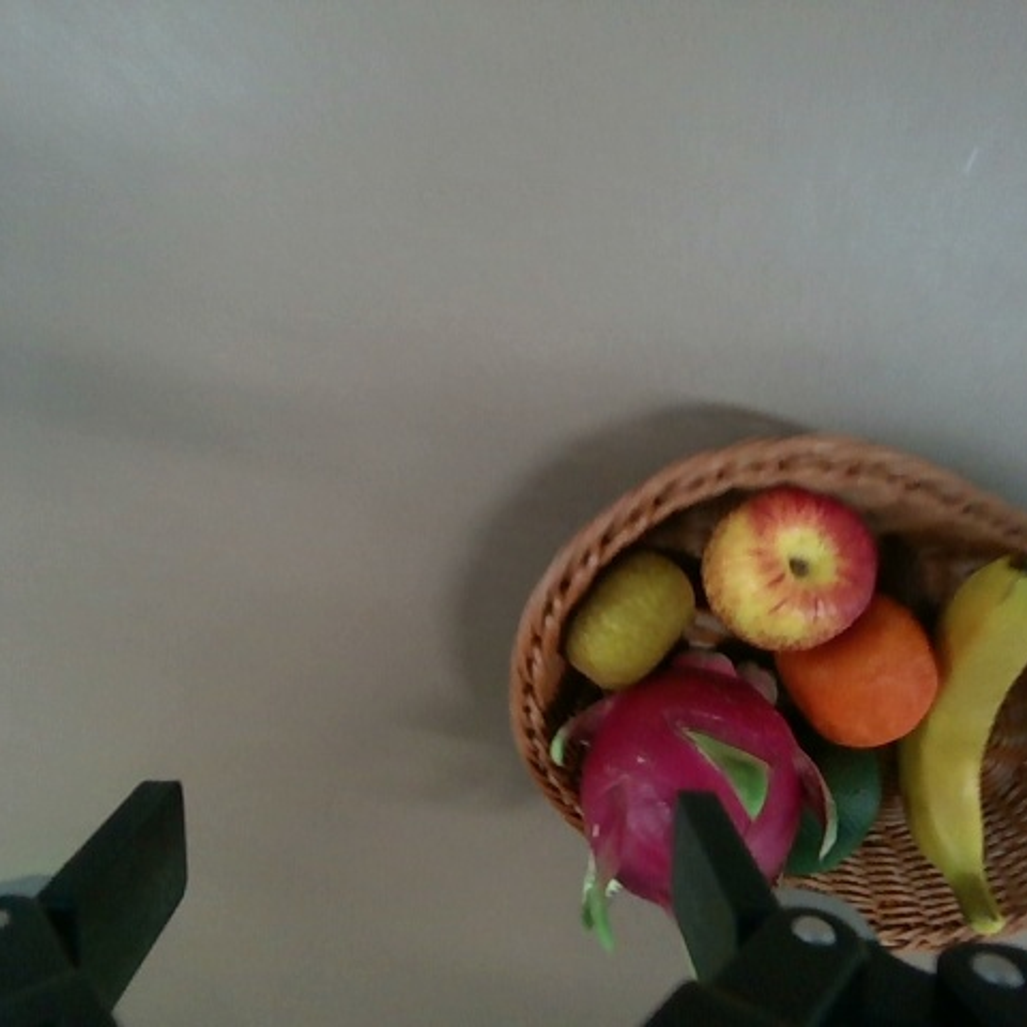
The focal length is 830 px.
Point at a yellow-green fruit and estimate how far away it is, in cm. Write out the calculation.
Pixel: (634, 615)
Endpoints: (588, 677), (672, 564)
Size in the image = sqrt((672 - 588)^2 + (677 - 564)^2) = 141 px
Physical size: about 6.4 cm
Depth = focal length * physical size / size in the image = 830 * 6.4 / 141 = 37.7 cm
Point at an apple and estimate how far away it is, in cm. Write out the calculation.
Pixel: (790, 561)
Endpoints: (702, 568), (876, 568)
Size in the image = 876 - 702 = 174 px
Physical size: about 7.3 cm
Depth = focal length * physical size / size in the image = 830 * 7.3 / 174 = 34.8 cm
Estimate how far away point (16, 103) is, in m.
0.359
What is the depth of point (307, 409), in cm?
40.6
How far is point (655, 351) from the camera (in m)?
0.393
